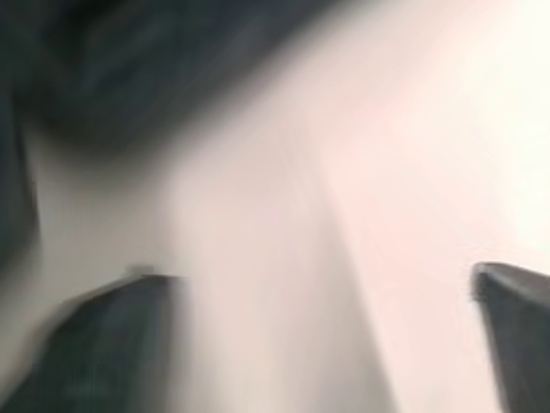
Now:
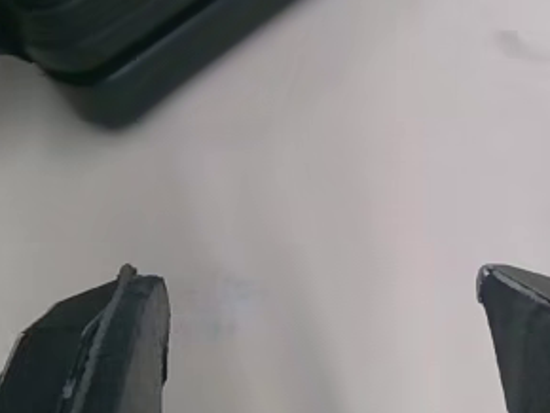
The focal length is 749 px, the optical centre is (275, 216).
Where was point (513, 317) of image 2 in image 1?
on the gripper
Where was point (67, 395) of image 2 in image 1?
on the gripper
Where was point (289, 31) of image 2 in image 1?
out of view
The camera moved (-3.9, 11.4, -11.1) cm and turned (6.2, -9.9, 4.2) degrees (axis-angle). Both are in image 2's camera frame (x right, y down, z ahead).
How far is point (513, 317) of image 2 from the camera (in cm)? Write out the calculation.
Match in image 1: it moves with the camera, so can't triangulate
Depth ≈ 9.2 cm
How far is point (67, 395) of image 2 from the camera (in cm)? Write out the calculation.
Match in image 1: it moves with the camera, so can't triangulate
Depth ≈ 6.6 cm
